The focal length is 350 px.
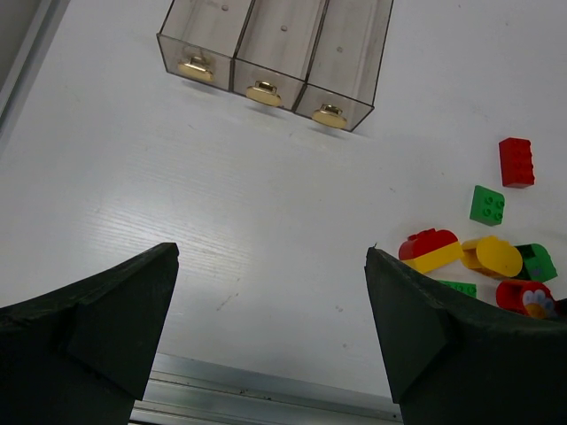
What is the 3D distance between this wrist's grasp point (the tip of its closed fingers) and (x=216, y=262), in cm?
23.9

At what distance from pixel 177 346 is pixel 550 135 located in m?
0.569

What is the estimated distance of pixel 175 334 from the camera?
35.6 centimetres

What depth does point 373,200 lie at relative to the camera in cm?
42.4

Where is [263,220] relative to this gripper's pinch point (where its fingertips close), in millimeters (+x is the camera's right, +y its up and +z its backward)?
(-16, 12, -245)

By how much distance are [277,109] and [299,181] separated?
94mm

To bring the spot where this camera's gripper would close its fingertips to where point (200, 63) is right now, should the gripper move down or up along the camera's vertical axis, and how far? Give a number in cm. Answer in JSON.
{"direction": "up", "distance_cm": 18.1}

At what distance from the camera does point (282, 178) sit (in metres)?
0.408

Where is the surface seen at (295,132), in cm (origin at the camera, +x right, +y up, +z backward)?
(1.4, 10.1, -42.2)

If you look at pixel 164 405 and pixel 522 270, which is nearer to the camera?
pixel 164 405

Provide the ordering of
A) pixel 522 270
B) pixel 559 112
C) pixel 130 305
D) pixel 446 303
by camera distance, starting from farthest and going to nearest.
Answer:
pixel 559 112 > pixel 522 270 > pixel 130 305 > pixel 446 303

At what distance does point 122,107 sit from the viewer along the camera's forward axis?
15.31 inches

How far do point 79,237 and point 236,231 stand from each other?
0.532ft

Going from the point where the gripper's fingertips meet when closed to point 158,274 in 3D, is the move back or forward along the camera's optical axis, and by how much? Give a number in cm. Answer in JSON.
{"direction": "back", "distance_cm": 2.0}

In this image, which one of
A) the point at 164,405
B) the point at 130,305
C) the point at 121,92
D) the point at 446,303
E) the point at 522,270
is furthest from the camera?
the point at 522,270

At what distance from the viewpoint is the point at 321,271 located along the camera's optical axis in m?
0.396

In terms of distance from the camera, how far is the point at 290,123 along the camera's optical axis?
42.3 centimetres

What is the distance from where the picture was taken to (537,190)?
472 millimetres

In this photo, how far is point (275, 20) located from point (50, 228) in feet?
1.187

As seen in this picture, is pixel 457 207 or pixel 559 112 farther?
pixel 559 112

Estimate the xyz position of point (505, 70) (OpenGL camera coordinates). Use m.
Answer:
(0.324, 0.212, -0.502)

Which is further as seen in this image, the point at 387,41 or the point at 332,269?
the point at 387,41

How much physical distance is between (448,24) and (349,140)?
0.823 ft

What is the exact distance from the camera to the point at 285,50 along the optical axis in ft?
1.445

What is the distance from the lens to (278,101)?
0.386 meters

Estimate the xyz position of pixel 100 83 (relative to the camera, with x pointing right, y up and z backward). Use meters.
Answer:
(-0.207, 0.149, -0.389)
